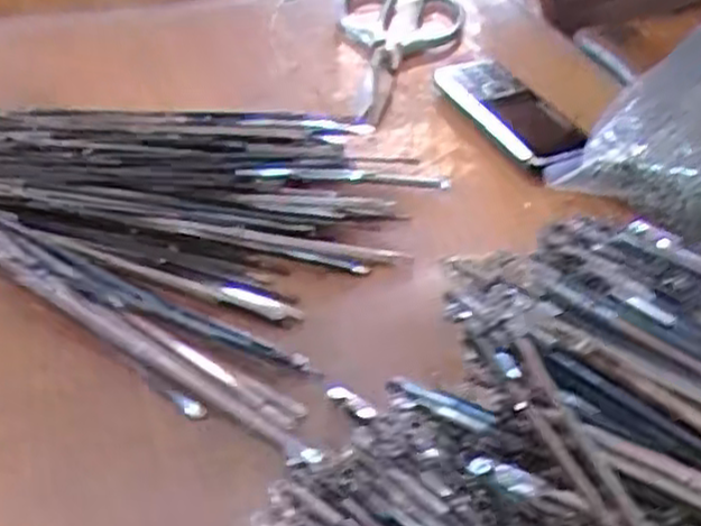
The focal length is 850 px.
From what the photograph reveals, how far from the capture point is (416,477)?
1.056 ft

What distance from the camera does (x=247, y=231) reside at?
0.46 meters

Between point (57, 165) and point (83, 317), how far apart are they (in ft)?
0.35

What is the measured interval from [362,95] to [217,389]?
255mm

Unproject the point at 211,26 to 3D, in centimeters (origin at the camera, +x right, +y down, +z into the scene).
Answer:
(-10.3, -17.7, 65.6)

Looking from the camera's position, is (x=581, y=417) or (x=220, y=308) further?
(x=220, y=308)

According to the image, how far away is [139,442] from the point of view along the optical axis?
371 mm

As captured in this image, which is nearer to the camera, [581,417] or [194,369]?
[581,417]

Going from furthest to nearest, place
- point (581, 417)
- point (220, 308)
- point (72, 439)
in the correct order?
1. point (220, 308)
2. point (72, 439)
3. point (581, 417)

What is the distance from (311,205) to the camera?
1.564 feet

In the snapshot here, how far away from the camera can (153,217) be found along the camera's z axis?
46.4cm

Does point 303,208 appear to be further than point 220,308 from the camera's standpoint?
Yes

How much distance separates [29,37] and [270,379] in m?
0.36

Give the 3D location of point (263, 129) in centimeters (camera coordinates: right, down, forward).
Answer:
(-5.1, -7.9, 51.2)

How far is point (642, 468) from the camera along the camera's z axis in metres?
0.30

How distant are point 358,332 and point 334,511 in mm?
109

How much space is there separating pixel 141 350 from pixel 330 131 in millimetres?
189

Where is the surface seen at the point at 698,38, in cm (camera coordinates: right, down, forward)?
(24.4, -15.9, 57.8)

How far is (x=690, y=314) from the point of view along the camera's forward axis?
0.32 m

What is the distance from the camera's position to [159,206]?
469 millimetres

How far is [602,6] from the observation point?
0.83m

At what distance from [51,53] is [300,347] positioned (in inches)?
13.20

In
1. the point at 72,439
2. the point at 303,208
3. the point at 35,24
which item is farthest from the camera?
the point at 35,24
